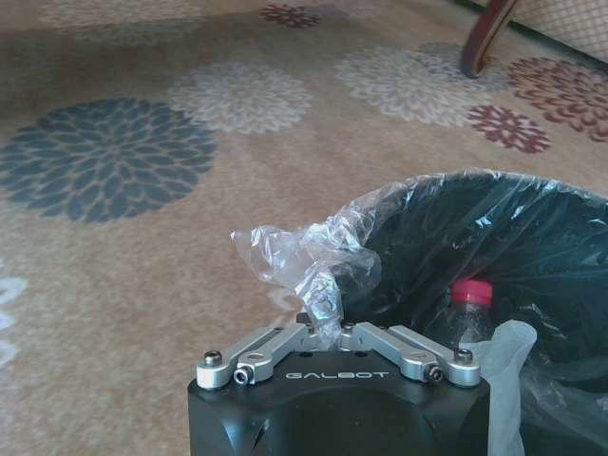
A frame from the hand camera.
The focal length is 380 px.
Relative to the camera, the surface at column 359, row 33 sits at a depth of 1.257 meters.
From the lens, the surface at column 50, row 26 is about 1.006 meters away.
The photo places the surface at column 309, row 82 at a depth of 0.984 meters.
Looking at the surface at column 59, row 298 and the surface at column 569, row 17, the camera sits closer to the surface at column 59, row 298.
The surface at column 153, row 189 sits 0.655 meters from the camera.
Relative to the camera, the surface at column 59, row 242 sits at a depth of 0.556 meters.
Measured in 3D, the distance from the surface at column 569, row 17 to the surface at column 59, row 298 is 1.702 meters.
